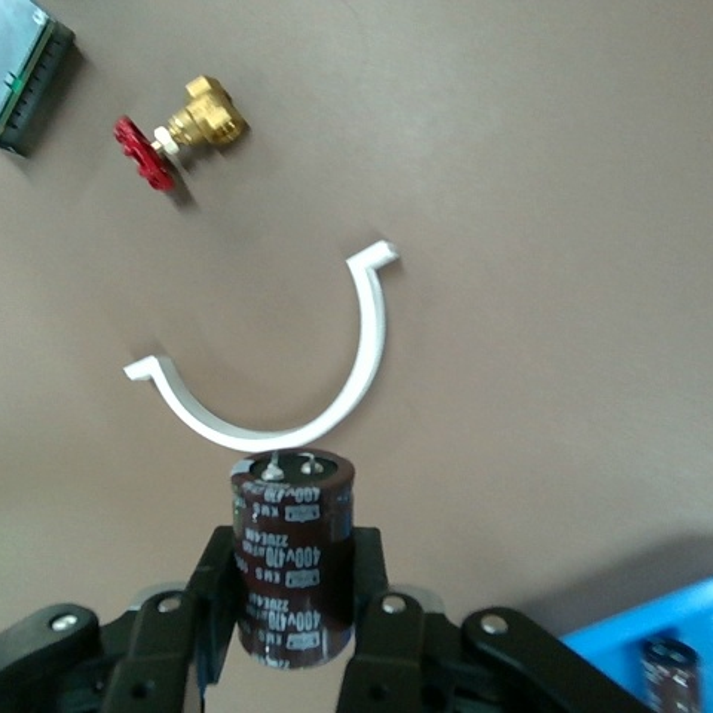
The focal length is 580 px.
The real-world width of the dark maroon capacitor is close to 3 cm.
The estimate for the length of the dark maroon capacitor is 5 cm.
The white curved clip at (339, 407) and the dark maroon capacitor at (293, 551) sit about 22 cm from each other.
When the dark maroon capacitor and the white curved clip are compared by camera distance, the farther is the white curved clip.
